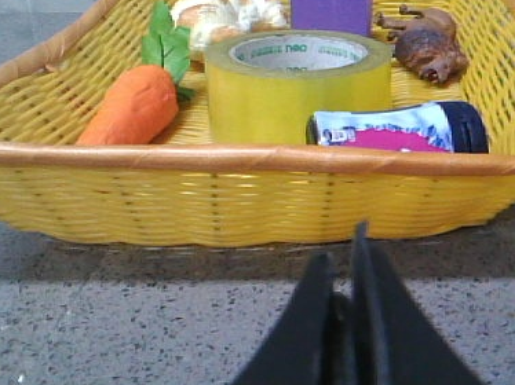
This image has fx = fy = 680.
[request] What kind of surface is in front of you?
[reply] It is a grey, speckled surface that looks like stone.
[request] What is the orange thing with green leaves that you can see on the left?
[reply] A carrot, possibly a toy
[request] Need to know: does aligning with the toy carrot at (131, 105) require a leftward move of the jaws? Format: JSON
[reply] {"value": true}
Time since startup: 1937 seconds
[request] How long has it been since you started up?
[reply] It has been 1937 seconds since I started up.
[request] how far till the fingertips are even with the tape at (296, 83)
Give it in centimeters. Format: JSON
[reply] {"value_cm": 23.9}
[request] From this vantage point, how far off is the toy carrot at (131, 105)? Give it in centimeters. Format: JSON
[reply] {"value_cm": 38.4}
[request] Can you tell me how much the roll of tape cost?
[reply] No, I can't tell its price from what I see.
[request] Which side of the fingers is the tape at (296, 83) on, and how far over? Give it in centimeters. Format: JSON Use signs: + is right.
[reply] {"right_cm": -2.5}
